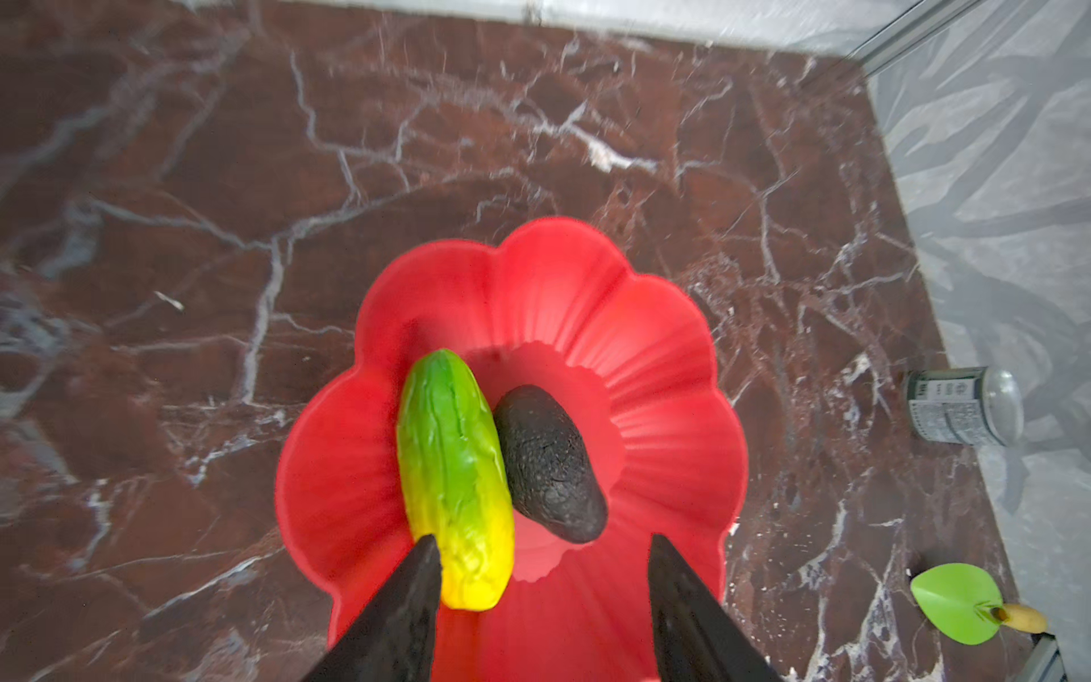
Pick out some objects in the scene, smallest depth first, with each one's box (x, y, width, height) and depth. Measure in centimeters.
- black avocado: [494, 385, 114, 159], 19.9 cm
- red scalloped bowl: [276, 218, 471, 464], 24.5 cm
- green spatula: [910, 563, 137, 82], 38.1 cm

